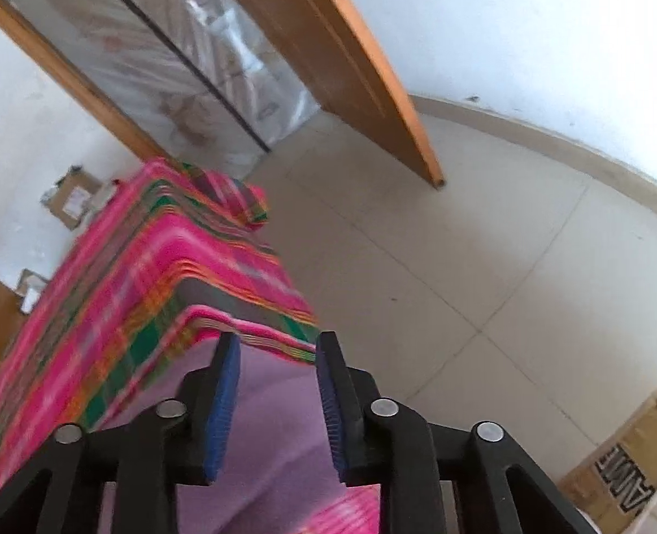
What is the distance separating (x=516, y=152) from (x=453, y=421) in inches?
33.74

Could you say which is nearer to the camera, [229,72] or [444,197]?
[444,197]

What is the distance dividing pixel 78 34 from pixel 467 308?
192.4cm

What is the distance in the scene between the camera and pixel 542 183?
2.960 ft

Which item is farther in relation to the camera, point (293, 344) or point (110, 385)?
point (293, 344)

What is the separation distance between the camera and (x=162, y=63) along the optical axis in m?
1.36

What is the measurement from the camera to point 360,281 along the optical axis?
43.33 inches

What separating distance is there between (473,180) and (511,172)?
0.14m

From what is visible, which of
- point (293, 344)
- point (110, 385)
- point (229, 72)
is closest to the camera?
point (110, 385)

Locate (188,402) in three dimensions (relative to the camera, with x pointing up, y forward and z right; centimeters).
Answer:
(-3.4, 7.7, -3.4)

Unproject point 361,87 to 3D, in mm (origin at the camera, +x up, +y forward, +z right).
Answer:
(574, 1020, 122)

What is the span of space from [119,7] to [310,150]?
4.036 feet

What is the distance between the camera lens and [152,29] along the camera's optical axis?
1233mm

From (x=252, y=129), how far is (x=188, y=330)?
1.81m

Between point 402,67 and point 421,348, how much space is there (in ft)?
3.57

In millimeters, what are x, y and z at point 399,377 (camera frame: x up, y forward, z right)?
(-284, 860, 187)

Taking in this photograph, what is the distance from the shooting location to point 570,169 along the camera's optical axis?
857mm

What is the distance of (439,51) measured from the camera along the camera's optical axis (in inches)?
39.12

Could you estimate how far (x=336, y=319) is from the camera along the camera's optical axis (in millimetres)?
1066

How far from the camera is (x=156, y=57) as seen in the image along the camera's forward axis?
132.9cm

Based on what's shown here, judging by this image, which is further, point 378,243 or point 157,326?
point 378,243

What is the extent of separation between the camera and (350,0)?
664 mm

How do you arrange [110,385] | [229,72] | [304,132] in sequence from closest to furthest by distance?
[110,385] < [229,72] < [304,132]
